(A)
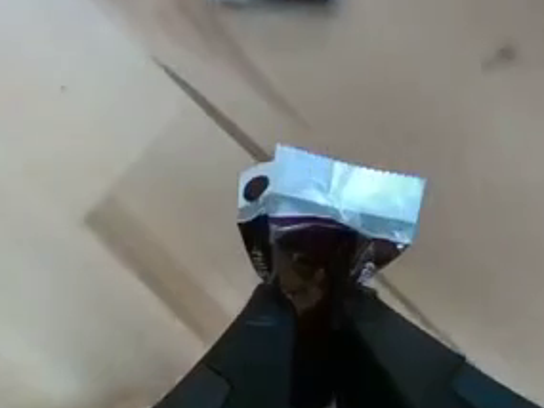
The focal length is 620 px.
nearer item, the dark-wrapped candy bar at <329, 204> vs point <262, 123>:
the dark-wrapped candy bar at <329, 204>
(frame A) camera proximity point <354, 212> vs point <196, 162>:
point <354, 212>
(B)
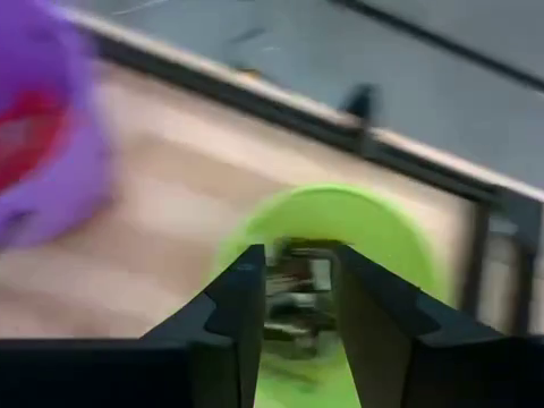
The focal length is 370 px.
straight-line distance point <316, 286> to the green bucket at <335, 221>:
6.3 cm
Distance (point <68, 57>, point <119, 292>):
18.8 cm
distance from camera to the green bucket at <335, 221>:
28.7 cm
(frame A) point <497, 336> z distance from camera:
15.2 cm
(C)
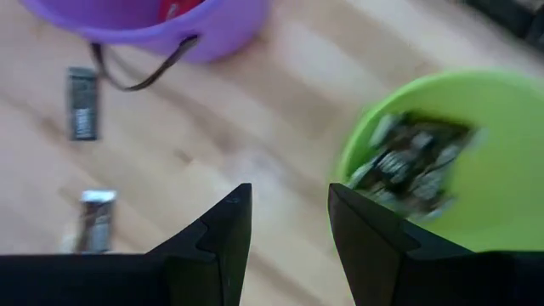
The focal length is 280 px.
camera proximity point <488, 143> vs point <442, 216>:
point <488, 143>
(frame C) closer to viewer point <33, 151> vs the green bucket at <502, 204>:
the green bucket at <502, 204>
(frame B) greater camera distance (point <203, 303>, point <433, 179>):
point <433, 179>
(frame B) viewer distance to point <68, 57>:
22.3 cm
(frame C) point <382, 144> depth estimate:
26.2 cm
